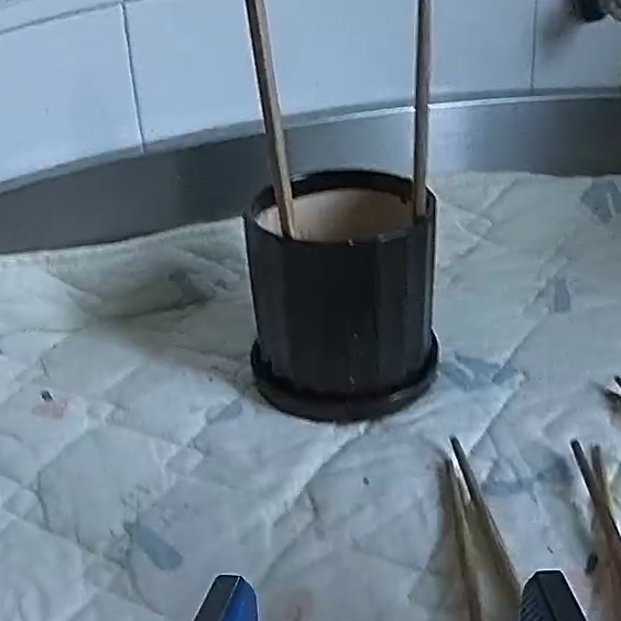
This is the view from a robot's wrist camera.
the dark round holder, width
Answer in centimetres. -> 9.6cm
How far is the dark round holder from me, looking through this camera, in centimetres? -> 33.5cm
